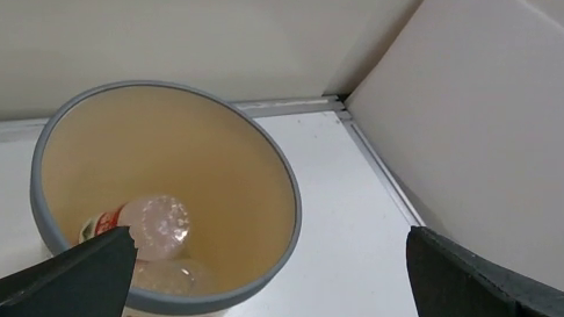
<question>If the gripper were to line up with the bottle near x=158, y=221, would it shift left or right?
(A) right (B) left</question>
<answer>B</answer>
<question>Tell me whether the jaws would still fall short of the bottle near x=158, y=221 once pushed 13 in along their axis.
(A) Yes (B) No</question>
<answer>B</answer>
